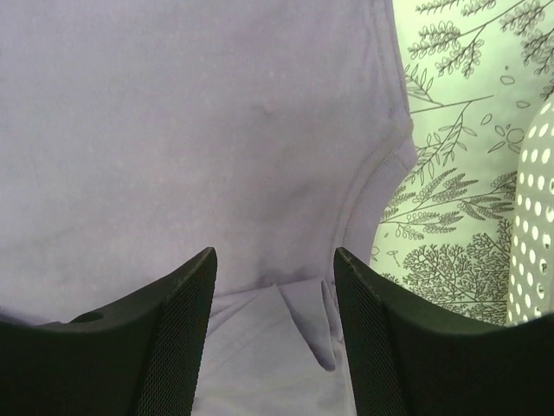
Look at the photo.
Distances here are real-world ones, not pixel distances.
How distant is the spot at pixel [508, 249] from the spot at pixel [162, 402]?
~199 mm
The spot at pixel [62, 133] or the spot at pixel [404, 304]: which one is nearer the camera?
The spot at pixel [404, 304]
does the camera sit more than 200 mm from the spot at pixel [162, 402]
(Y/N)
N
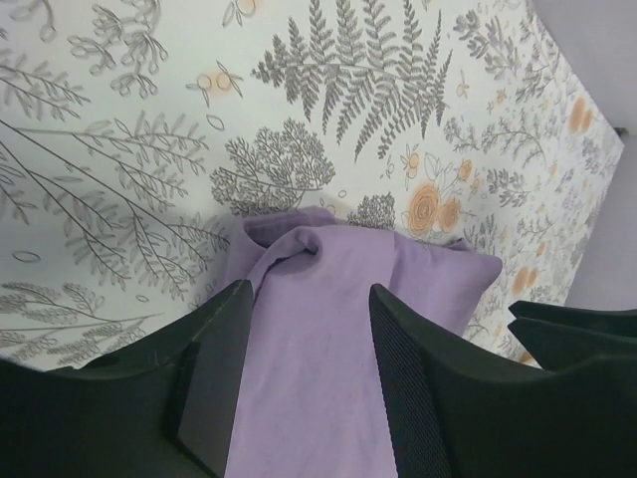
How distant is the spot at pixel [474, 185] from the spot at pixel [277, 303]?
~228 mm
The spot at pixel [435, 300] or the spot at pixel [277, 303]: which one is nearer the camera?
The spot at pixel [277, 303]
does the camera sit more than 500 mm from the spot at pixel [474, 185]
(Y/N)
N
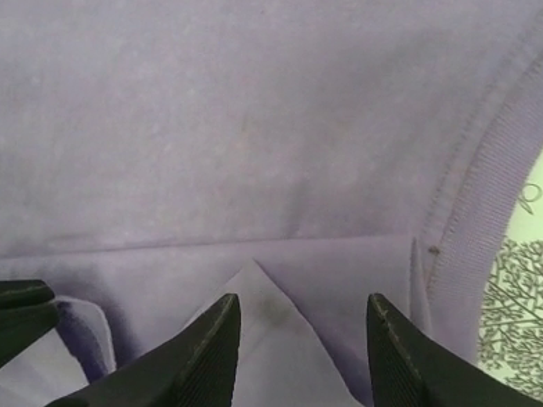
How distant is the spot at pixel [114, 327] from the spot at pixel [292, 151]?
~99 mm
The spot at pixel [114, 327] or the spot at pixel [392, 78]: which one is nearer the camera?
The spot at pixel [392, 78]
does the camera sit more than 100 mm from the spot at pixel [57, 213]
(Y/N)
Y
